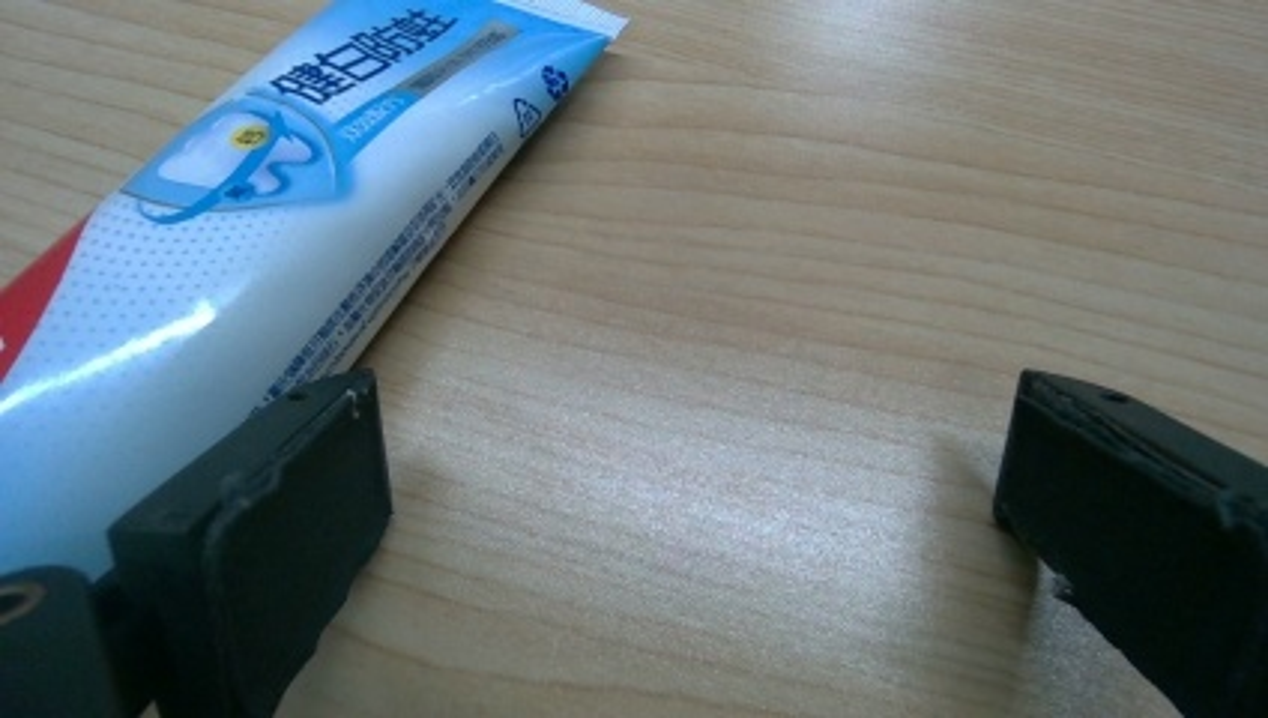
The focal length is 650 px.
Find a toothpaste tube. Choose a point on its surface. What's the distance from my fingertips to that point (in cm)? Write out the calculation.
Where the fingertips would meet: pixel (684, 396), depth ≈ 11.2 cm
Toothpaste tube: pixel (213, 294), depth ≈ 8.5 cm
Forward = object depth − fingertip depth = 8.5 − 11.2 = -2.7 cm
Right of the fingertips ≈ -6.4 cm
Down from the fingertips ≈ -1.5 cm
Straight-line distance = √(forward² + right² + down²) = √((-2.7)² + (-6.4)² + (-1.5)²) = 7.1 cm
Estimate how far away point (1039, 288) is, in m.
0.117
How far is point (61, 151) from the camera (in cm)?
13.4
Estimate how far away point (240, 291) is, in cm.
8.6
